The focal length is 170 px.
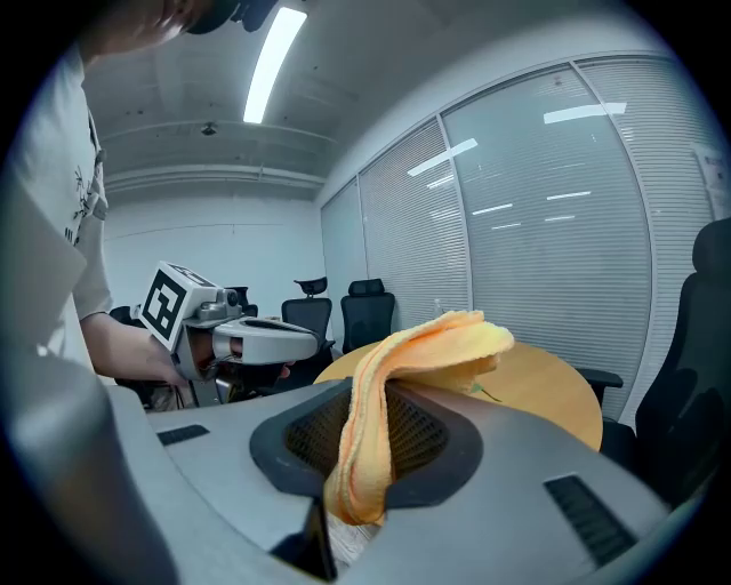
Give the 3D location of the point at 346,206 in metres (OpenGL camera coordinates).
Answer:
(-0.290, 1.090, -2.055)

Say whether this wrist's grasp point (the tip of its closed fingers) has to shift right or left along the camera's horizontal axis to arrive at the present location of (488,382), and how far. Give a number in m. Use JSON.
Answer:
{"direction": "right", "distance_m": 0.400}

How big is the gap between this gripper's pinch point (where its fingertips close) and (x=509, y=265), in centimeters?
111.2

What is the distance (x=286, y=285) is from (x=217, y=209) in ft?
5.142

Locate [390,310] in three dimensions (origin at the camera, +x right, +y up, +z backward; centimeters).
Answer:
(18.4, -16.3, -153.0)

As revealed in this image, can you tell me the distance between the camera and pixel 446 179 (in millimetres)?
1055

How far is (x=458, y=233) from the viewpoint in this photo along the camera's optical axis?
1.059 meters

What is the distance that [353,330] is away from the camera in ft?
5.153

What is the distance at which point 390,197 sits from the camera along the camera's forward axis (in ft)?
4.880

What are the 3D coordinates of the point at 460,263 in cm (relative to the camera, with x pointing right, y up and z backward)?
(61.5, 19.3, -107.9)

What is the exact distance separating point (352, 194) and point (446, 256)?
4.684ft

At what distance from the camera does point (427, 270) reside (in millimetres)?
1290

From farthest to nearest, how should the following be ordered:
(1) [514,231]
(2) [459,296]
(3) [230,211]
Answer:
(3) [230,211]
(2) [459,296]
(1) [514,231]

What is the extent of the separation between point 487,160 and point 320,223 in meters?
2.478

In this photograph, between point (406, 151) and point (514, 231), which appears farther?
point (406, 151)

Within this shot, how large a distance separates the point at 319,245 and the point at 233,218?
139.8 cm

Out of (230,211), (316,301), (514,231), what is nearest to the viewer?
(514,231)

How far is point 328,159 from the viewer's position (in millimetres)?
2289

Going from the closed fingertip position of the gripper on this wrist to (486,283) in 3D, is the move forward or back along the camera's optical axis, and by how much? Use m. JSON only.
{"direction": "forward", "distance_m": 0.853}

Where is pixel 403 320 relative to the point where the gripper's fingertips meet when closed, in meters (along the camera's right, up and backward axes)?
(0.317, -0.205, -1.426)

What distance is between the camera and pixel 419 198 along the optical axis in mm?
1250

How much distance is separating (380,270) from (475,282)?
906mm

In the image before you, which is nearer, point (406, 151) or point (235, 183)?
point (406, 151)

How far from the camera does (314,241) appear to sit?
2721mm

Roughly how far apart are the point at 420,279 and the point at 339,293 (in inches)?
52.31

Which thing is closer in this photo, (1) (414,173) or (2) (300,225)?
(1) (414,173)

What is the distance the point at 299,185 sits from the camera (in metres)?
2.360
